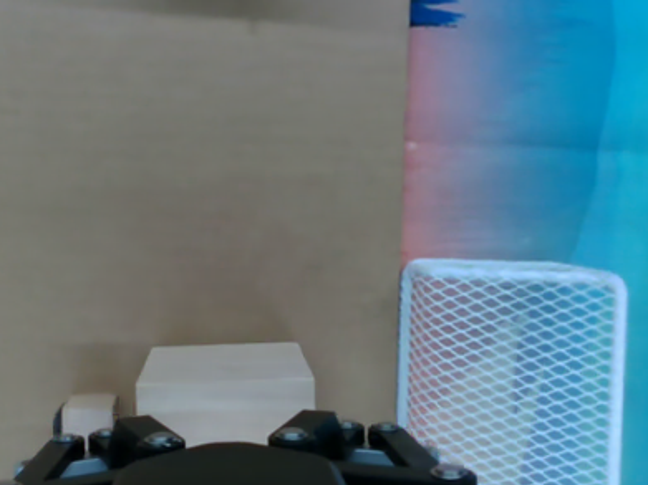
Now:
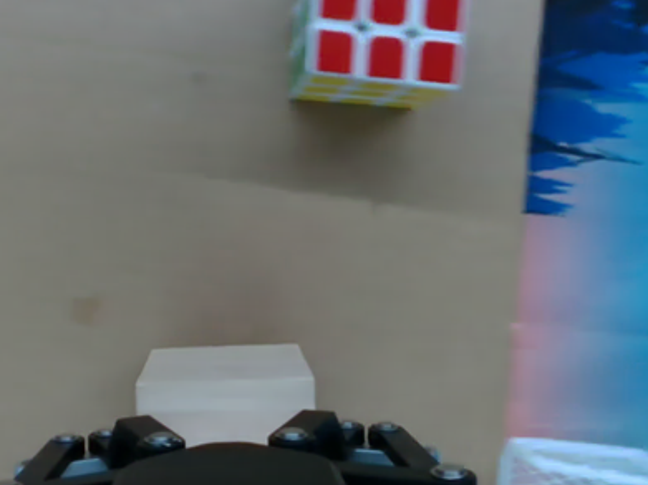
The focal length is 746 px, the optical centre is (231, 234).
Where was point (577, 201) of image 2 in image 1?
[468, 10]
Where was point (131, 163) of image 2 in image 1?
out of view
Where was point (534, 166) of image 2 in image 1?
out of view
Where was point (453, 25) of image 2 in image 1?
out of view
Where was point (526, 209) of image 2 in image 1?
[412, 21]
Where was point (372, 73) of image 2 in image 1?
out of view
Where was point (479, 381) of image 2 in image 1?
[376, 203]
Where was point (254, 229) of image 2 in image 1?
[129, 59]
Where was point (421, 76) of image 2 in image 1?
out of view
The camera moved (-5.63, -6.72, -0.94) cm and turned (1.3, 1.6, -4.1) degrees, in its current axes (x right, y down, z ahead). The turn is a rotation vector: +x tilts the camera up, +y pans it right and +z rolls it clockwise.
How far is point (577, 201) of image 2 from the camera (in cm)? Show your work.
Match in image 1: (468, 10)
Lens distortion: small
With the camera's turn undone = (468, 10) rotated by (-1.3, -1.6, 4.1) degrees = (458, 47)
Parallax in y = 47 − 201 = -154 px
Pixels from centre = 47 − 234 = -187 px
Depth = (focal length × move down − pixels from centre × move ahead) ÷ parallax = (746 × (-6.72) − (-187) × (-0.94)) ÷ (-154) = (-5013.12 − 175.78) ÷ (-154) = -5188.9 ÷ (-154) = 33.7 cm
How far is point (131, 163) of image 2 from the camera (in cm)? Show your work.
Match in image 1: out of view, so can't triangulate
Depth by eye ≈ 32.0 cm
